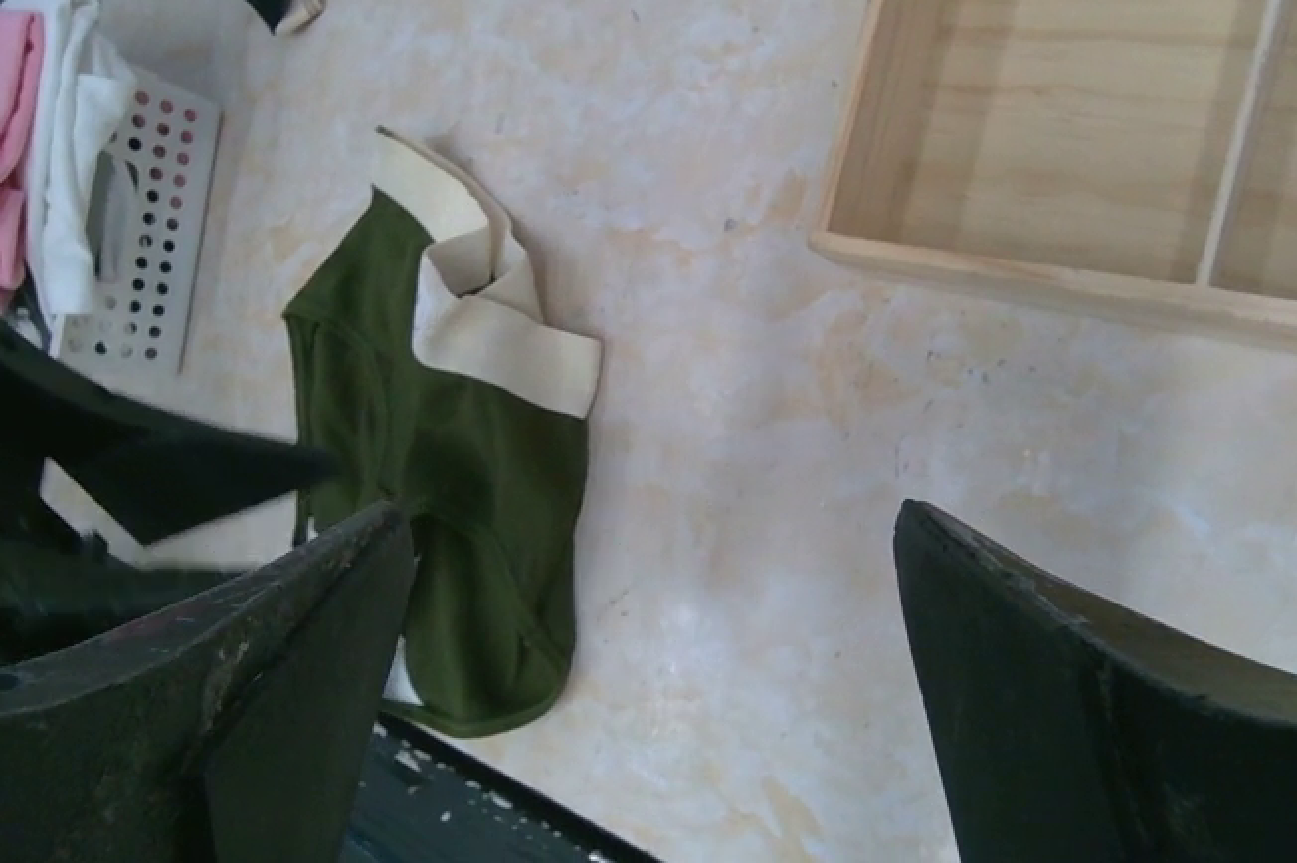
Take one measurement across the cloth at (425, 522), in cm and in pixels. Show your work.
Physical size ≈ 27.8 cm
Opposite edges: (408, 716), (457, 171)
Size in pixels = sqrt((457 - 408)^2 + (716 - 171)^2) = 547 px
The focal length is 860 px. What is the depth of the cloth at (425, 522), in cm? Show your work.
Depth = focal length * physical size / size in pixels = 860 * 27.8 / 547 = 43.7 cm
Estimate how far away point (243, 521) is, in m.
0.539
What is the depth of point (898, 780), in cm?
30.4
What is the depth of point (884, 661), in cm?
30.9
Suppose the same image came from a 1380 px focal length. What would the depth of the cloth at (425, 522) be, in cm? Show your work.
Depth = focal length * physical size / size in pixels = 1380 * 27.8 / 547 = 70.1 cm
